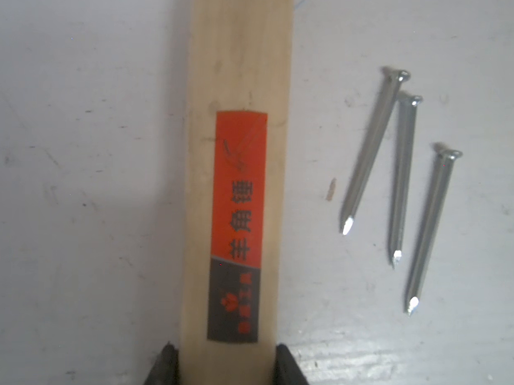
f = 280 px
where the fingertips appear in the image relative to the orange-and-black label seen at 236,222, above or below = below
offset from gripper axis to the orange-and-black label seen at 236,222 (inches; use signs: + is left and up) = 0, 2
